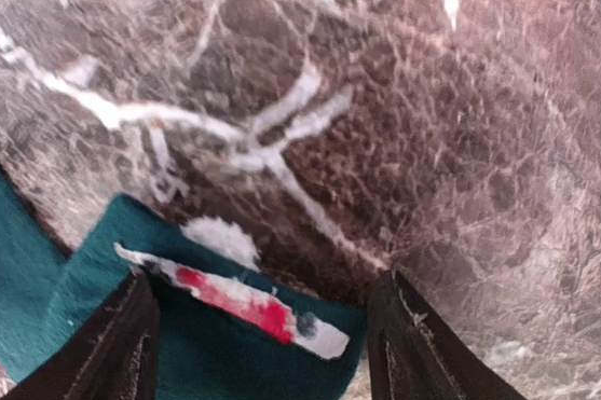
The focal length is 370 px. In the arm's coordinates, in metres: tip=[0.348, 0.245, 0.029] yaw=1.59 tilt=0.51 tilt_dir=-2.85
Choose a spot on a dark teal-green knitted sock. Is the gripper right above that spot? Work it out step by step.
Dark teal-green knitted sock: at (24, 298)
Going straight down, the gripper lands at: (269, 285)
Gap right in the picture: about -0.091 m
Gap up in the picture: about -0.023 m
Picture right, in the arm's axes = (cos(yaw), sin(yaw)) = (cos(1.59), sin(1.59)) = (-0.019, 1.000)
Picture up, in the arm's axes = (-sin(yaw), cos(yaw)) = (-1.000, -0.019)
Move = gap right * picture right + gap up * picture up = -0.091 * (-0.019, 1.000) + (-0.023) * (-1.000, -0.019) = (0.025, -0.091) m
Target = tip + move = (0.348, 0.245) + (0.025, -0.091) = (0.373, 0.154) m
Distance to move = sqrt(0.025^2 + (-0.091)^2) = 0.094 m
Lined up (within 0.02 m)? 0.094 >= 0.02, so no
